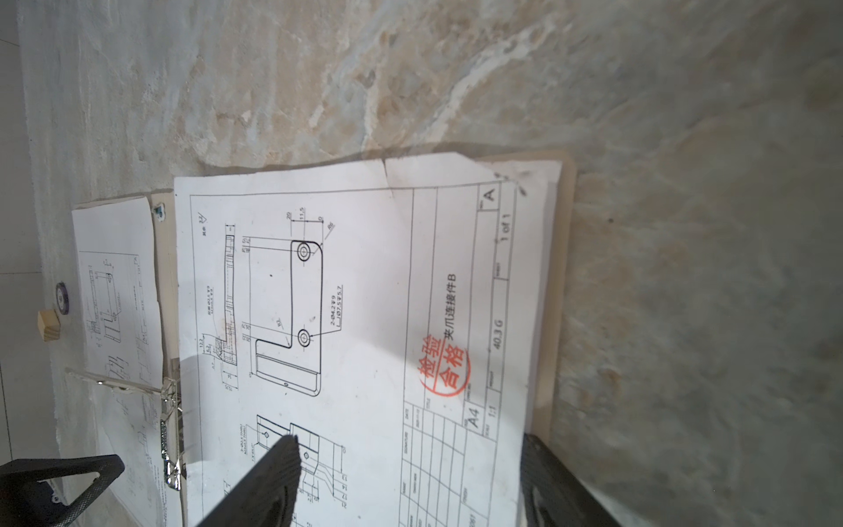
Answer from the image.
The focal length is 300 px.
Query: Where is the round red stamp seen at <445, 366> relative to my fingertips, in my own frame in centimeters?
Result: Looks like 1.6 centimetres right, 0.9 centimetres up and 2.6 centimetres forward.
